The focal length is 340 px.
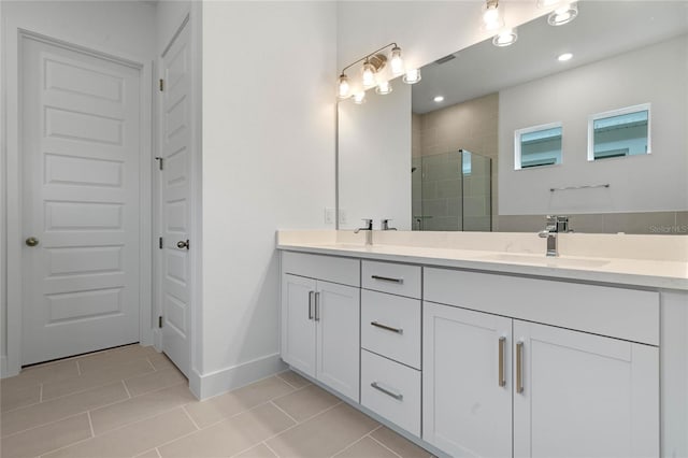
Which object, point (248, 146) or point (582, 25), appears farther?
point (248, 146)

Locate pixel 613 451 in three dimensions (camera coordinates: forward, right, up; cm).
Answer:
(91, 72, -59)

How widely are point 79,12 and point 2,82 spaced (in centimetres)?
74

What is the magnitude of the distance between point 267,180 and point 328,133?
0.63 meters

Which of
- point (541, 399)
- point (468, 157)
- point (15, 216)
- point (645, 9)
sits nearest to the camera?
point (541, 399)

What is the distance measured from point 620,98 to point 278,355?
2193 mm

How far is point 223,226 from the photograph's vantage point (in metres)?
1.93

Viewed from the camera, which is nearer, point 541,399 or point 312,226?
point 541,399

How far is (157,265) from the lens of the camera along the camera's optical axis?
267 cm

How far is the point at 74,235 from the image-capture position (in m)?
2.46

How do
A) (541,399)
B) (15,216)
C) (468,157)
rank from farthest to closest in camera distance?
(15,216) → (468,157) → (541,399)

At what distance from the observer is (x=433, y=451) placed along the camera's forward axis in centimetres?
139

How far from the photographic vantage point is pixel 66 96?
7.93 ft

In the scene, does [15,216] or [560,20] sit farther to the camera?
[15,216]

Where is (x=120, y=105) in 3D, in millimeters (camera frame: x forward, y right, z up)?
(2629, -1732, 956)

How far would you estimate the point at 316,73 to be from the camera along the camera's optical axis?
7.89ft

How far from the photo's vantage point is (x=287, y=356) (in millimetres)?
2102

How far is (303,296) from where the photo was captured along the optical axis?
1.98 metres

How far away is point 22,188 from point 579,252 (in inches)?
128

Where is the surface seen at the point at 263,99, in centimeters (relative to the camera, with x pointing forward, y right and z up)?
(211, -50, 81)

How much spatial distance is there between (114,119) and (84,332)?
1.62 metres

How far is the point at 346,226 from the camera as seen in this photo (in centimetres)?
247

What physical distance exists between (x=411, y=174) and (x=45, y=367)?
2.75 meters
